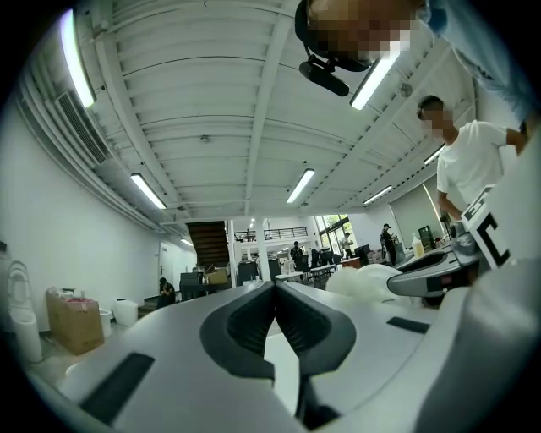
- depth reading for the surface at (315, 177): 3.02 m
- the surface at (249, 210) distance to camera: 4.09 m
- lens-to-surface at (254, 182) distance: 2.87 m
- excess range of the surface at (166, 199) relative to the surface at (176, 123): 1.44 m
